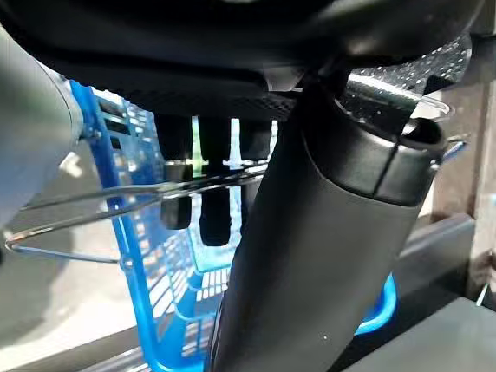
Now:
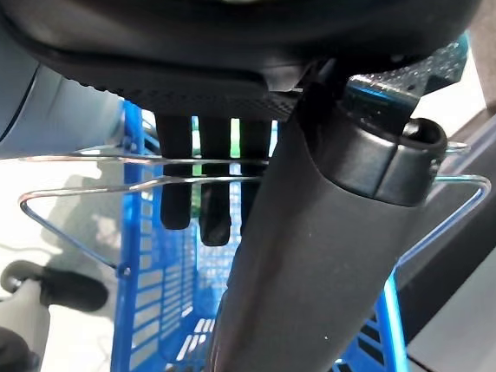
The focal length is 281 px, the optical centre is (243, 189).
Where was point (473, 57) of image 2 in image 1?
hidden
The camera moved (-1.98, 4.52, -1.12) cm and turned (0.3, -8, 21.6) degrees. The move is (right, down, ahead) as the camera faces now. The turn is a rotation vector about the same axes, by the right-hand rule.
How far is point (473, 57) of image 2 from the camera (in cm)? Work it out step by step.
In image 1: hidden, so can't triangulate
Estimated depth ≈ 85.7 cm
